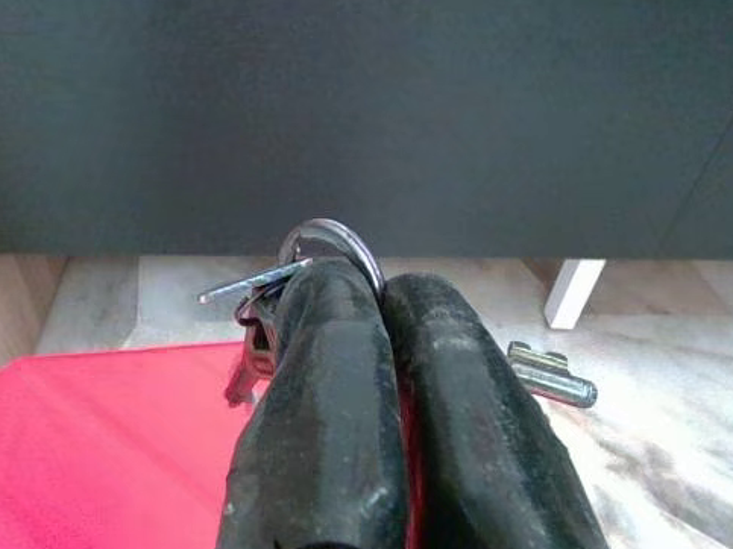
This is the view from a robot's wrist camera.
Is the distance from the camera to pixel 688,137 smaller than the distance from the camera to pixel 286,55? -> no
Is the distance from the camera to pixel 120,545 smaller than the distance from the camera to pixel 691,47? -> yes
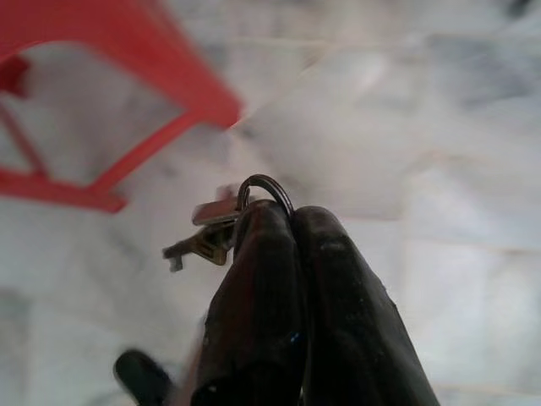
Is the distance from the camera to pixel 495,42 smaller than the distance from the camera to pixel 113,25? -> no
